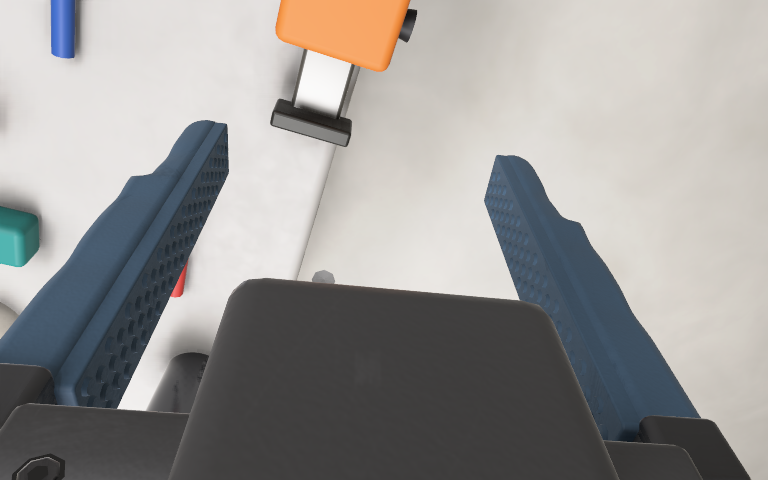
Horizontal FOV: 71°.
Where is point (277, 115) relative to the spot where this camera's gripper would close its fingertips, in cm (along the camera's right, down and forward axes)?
(-8.4, -8.2, 28.9)

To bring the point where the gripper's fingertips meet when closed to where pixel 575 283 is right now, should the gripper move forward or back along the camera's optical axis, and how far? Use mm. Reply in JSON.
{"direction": "back", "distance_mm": 55}

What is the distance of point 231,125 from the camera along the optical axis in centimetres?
51.4

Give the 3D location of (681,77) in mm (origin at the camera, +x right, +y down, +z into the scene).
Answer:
(714, -390, 1289)

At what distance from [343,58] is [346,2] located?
0.124 ft

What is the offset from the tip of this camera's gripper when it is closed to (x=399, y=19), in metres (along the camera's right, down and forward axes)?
(0.018, -0.129, 0.205)

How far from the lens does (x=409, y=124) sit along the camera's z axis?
4.391 ft

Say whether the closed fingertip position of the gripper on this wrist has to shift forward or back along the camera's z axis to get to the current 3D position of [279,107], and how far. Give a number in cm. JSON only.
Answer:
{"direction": "forward", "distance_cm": 29.6}

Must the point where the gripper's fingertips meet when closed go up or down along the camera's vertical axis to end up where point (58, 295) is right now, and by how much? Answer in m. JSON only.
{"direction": "down", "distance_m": 0.033}

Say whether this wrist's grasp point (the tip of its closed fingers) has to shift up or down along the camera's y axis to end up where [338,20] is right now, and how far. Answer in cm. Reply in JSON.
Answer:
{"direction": "up", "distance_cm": 12.7}

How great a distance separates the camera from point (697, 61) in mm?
1269

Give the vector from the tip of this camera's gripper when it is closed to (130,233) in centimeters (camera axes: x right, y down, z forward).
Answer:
(-4.3, 2.2, -6.1)

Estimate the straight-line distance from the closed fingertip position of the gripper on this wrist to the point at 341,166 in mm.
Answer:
1246

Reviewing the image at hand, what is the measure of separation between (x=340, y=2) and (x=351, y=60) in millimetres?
39

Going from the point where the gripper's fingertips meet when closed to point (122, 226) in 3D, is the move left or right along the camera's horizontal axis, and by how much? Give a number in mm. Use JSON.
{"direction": "left", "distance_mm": 45}

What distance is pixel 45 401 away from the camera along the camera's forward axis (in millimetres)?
73

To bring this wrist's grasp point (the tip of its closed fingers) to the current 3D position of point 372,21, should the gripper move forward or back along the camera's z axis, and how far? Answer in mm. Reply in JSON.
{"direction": "forward", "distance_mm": 204}

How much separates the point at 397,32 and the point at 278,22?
83mm

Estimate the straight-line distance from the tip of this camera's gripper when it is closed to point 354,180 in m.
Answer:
1.26

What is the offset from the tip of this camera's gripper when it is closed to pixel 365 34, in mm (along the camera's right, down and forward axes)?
(-6, -120, 208)
